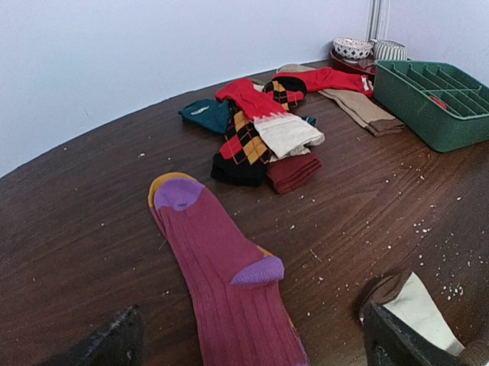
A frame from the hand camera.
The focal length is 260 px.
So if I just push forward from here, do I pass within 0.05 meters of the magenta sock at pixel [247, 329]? No.
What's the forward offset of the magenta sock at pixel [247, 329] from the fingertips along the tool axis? 7.0 centimeters.
